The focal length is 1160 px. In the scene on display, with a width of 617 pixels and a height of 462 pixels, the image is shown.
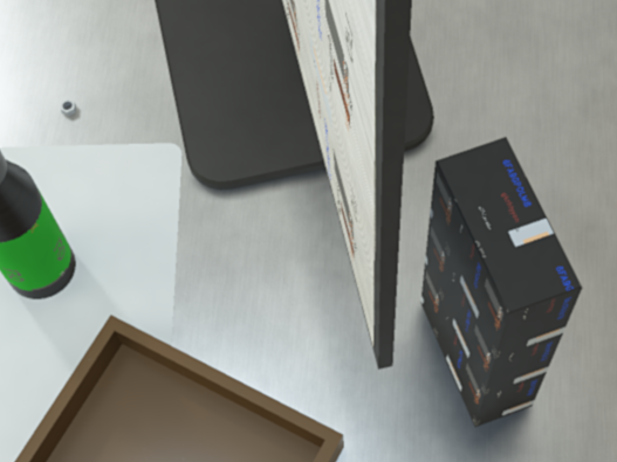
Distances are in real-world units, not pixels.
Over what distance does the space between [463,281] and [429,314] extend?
4.90 inches

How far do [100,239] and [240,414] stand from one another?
0.155m

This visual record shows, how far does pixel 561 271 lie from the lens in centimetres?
53.8

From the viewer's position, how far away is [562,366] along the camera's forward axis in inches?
28.03

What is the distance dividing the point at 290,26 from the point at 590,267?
24.4cm

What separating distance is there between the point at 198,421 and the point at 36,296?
13.6cm

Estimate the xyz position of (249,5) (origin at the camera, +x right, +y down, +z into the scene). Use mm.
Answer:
(-42, -161, 829)

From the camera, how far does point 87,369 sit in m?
0.697

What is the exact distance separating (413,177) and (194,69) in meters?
0.171

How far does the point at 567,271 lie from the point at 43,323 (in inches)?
13.97

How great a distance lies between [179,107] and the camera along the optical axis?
0.795m

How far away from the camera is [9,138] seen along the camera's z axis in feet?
2.631

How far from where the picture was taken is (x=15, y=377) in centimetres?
72.6

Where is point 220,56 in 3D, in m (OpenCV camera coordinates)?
(-0.061, -0.122, 0.811)

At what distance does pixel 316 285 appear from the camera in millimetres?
743

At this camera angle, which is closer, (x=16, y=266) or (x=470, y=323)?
(x=470, y=323)

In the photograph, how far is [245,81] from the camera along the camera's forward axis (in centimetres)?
80.1

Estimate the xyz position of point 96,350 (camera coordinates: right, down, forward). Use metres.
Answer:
(-0.128, 0.072, 0.702)

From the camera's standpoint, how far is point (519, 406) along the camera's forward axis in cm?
69.0
